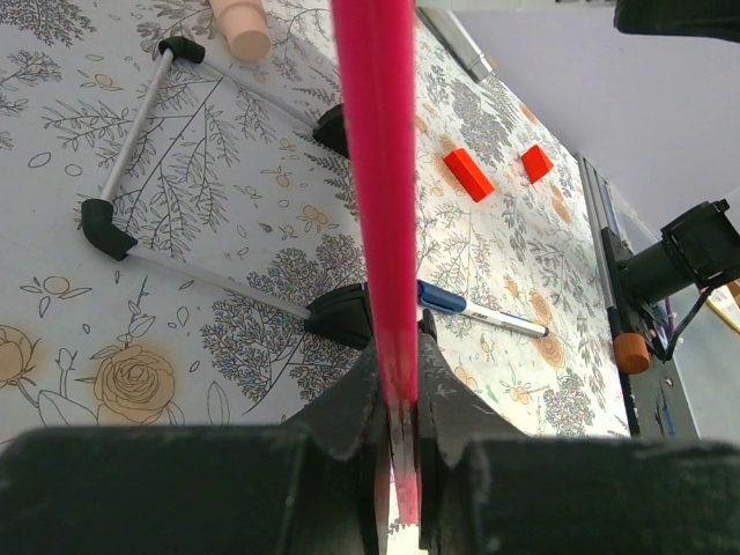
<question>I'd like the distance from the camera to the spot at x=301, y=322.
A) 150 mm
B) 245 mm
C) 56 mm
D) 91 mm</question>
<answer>B</answer>
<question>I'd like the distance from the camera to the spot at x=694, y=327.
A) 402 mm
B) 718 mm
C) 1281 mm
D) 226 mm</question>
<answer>B</answer>
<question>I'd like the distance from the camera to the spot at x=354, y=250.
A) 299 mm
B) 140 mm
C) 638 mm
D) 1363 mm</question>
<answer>A</answer>
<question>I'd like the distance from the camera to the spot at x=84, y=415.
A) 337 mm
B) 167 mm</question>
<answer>B</answer>
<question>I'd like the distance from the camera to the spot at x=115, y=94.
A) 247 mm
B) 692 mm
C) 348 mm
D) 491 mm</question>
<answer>A</answer>
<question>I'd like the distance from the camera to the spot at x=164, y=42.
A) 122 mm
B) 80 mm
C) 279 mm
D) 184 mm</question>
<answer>C</answer>
